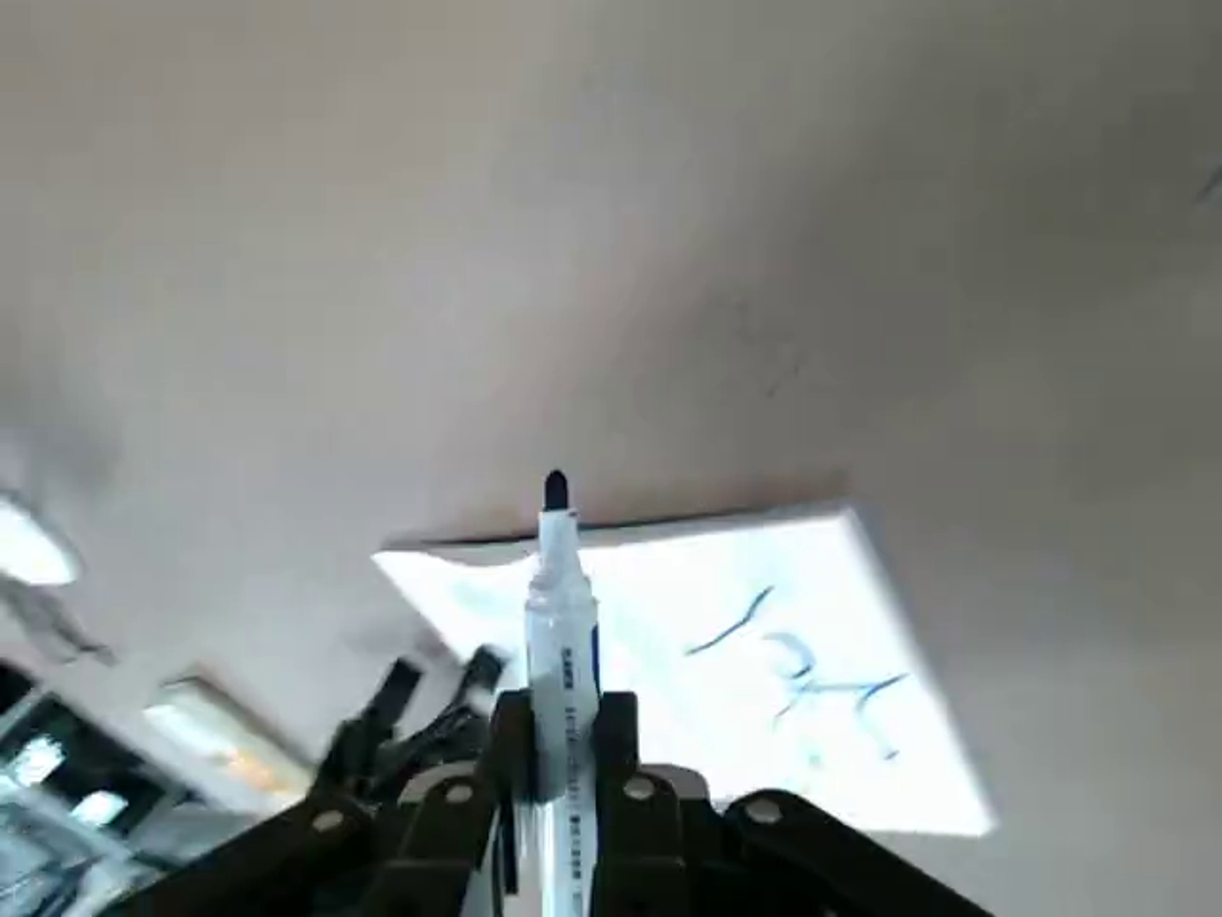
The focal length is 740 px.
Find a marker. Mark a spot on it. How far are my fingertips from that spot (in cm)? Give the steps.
Where the fingertips would meet: at (573, 721), depth ≈ 15.6 cm
Marker: at (562, 610), depth ≈ 13.6 cm
Forward = object depth − fingertip depth = 13.6 − 15.6 = -2.0 cm
Right of the fingertips ≈ -0.1 cm
Down from the fingertips ≈ -2.7 cm
Straight-line distance = √(forward² + right² + down²) = √((-2.0)² + (-0.1)² + (-2.7)²) = 3.4 cm
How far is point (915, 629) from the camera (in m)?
0.292
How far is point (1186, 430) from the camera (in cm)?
19.8
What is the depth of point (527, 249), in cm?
25.2
